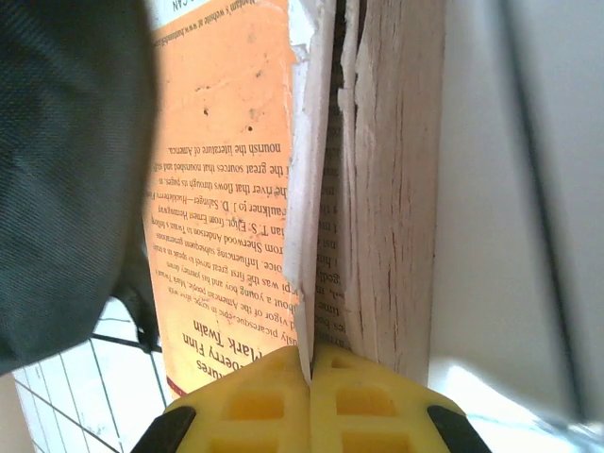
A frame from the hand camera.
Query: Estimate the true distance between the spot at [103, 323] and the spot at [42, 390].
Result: Roughly 28.3 cm.
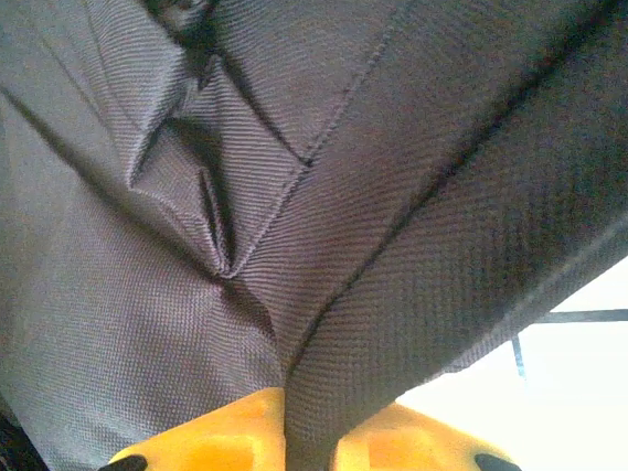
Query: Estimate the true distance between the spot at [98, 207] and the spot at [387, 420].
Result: Roughly 13.3 cm.
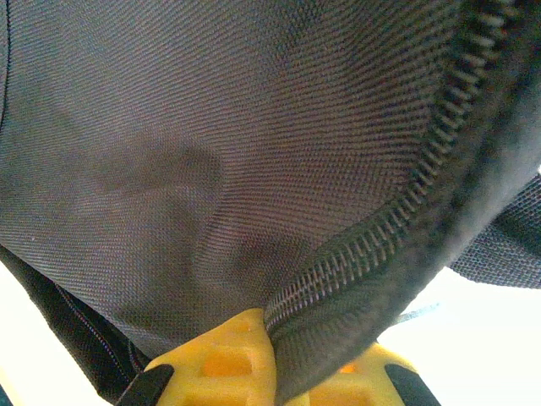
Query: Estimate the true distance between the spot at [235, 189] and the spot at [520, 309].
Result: Roughly 11.4 cm.
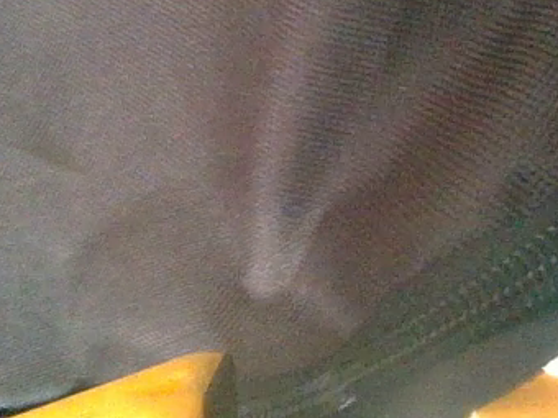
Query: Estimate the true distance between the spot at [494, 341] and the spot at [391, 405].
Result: Roughly 1.5 cm.
